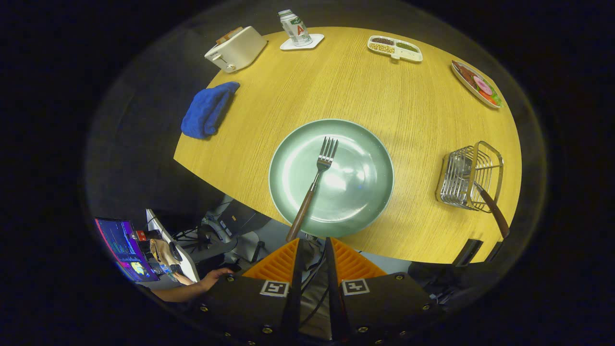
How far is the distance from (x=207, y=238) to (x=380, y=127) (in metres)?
1.42

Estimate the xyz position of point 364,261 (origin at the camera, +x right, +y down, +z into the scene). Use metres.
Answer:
(0.037, 0.067, 0.093)

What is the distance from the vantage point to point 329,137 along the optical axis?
0.27 metres

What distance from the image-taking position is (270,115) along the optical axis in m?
0.32

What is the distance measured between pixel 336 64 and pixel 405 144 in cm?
27.7

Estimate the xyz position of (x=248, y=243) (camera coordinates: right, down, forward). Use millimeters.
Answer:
(-535, 622, 1157)

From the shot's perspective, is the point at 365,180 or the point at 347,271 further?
the point at 365,180

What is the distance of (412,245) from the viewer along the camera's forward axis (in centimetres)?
22.1

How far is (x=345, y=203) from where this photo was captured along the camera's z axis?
25.8cm

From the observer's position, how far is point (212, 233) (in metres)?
1.08

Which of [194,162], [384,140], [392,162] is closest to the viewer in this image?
[392,162]

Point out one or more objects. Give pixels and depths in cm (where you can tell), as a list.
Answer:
- plate (288,192): 28.2 cm
- wire holder (470,177)
- fork (314,183): 26.3 cm

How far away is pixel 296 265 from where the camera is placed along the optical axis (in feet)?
0.31

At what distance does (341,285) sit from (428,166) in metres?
0.27

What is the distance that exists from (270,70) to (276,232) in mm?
1130

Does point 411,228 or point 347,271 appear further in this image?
point 411,228

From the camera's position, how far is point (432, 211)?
21.5 cm

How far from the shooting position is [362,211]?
24.3 cm
